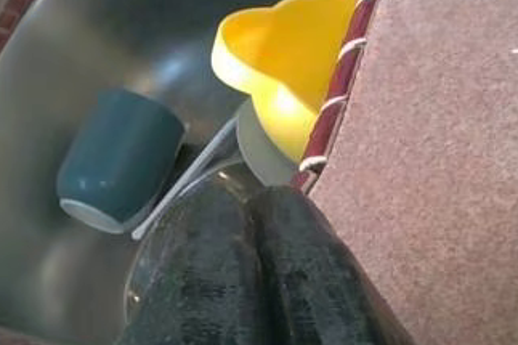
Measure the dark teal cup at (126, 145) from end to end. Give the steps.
Physical size ≈ 10.7 cm
Edges: (88, 224), (150, 99)
Apparent size = √((150 - 88)² + (224 - 99)²) = 140 px
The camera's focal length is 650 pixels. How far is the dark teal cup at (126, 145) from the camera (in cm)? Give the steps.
Depth = focal length · physical size / apparent size = 650 · 10.7 / 140 = 49.7 cm
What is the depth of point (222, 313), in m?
0.064
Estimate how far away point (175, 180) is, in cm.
49.8
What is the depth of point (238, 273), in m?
0.070
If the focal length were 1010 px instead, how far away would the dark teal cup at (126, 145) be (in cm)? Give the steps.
Depth = focal length · physical size / apparent size = 1010 · 10.7 / 140 = 77.2 cm
